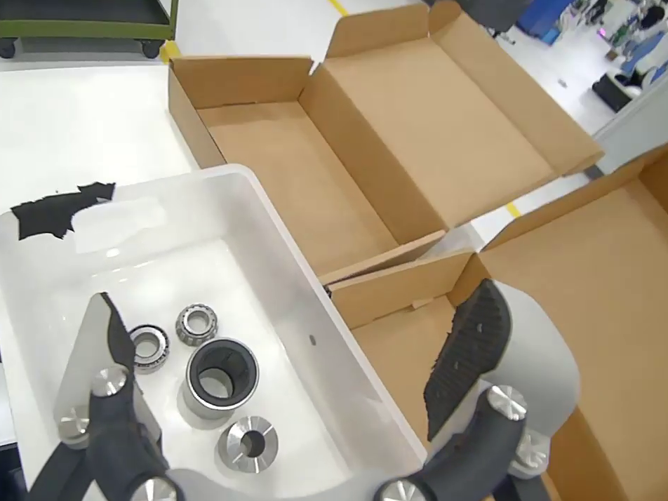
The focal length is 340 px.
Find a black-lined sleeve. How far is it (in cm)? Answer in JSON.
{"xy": [222, 375], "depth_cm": 29.6}
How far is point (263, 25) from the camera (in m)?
1.661
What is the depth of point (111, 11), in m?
1.172
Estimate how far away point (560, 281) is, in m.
0.344
